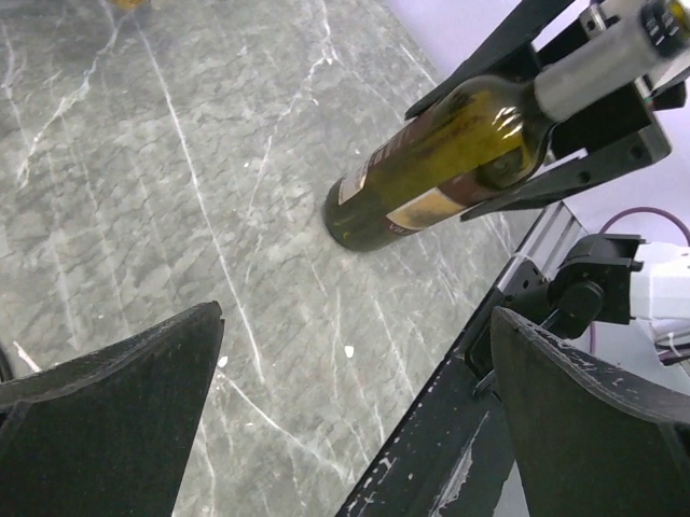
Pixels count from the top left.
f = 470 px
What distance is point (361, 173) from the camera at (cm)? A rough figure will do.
About 37 cm.
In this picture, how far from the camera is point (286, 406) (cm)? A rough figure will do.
About 34 cm.
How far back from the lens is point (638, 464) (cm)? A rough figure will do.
About 6 cm.
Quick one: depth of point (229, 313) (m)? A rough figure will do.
About 0.35 m.
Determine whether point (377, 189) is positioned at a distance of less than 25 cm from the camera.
No.
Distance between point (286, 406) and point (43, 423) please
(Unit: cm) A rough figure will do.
About 28 cm.
